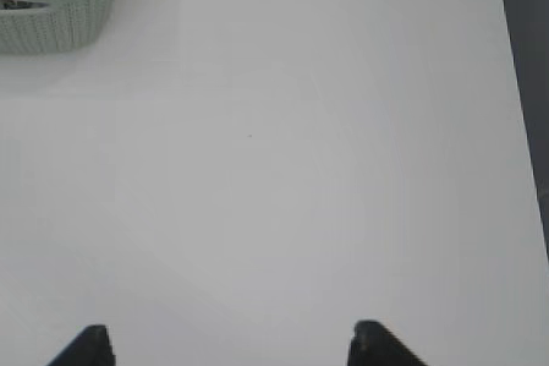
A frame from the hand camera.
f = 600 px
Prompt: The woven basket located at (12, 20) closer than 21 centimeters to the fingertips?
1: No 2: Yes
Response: 1

